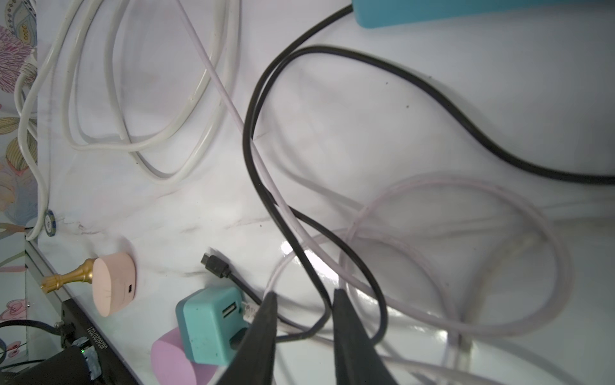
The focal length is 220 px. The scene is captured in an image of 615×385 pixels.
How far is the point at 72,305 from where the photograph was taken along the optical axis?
30.8 cm

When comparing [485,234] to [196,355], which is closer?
[485,234]

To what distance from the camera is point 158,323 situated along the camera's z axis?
0.218 meters

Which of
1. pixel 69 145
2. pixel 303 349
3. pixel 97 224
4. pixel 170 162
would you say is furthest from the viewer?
pixel 69 145

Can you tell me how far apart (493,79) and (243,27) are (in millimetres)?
140

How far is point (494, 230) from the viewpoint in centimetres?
9.1

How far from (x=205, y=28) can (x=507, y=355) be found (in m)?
0.245

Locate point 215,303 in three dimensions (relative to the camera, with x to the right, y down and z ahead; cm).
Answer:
(-5.6, 7.3, 14.2)

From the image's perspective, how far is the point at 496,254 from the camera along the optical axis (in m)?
0.091

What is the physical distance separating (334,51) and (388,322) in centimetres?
13.7

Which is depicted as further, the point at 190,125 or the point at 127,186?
the point at 127,186

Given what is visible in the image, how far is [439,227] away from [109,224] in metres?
0.328

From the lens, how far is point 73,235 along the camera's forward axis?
303mm

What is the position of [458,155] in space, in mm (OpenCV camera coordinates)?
(70, -12, 95)

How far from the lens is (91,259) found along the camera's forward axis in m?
0.269

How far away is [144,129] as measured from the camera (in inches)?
8.01

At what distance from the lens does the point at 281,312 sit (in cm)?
14.7

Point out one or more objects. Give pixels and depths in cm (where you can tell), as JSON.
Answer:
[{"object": "loose teal charger", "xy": [208, 321], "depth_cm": 14.2}, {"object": "black cable", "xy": [248, 139]}, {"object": "free plug", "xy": [215, 266], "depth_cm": 16.5}, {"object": "peach earbud case", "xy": [114, 283], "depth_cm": 21.3}]
